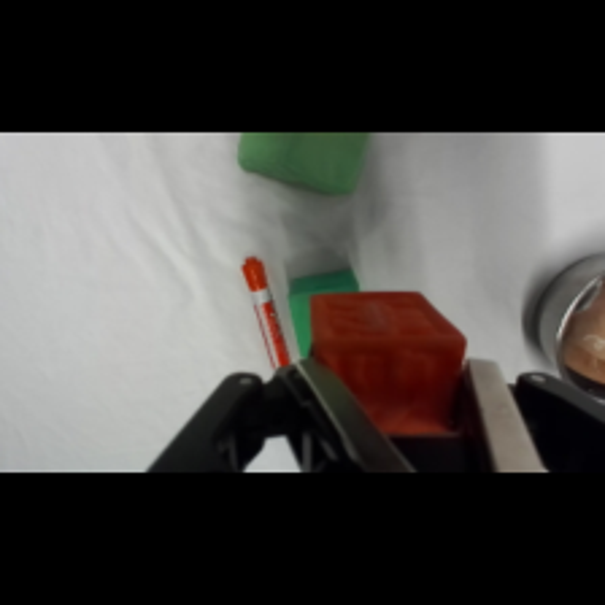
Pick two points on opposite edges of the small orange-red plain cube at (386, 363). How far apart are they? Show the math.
Physical span ≈ 4.6 cm
Edge pixels: (322, 363), (460, 363)
Apparent span = 460 − 322 = 138 px
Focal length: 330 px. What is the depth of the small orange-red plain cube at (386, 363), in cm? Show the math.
Depth = focal length × physical span ÷ apparent span = 330 × 4.6 ÷ 138 = 11.0 cm
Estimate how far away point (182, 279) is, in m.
0.30
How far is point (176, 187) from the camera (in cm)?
27.8
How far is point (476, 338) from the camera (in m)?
0.31
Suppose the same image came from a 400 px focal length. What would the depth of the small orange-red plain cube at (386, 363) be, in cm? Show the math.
Depth = focal length × physical span ÷ apparent span = 400 × 4.6 ÷ 138 = 13.3 cm
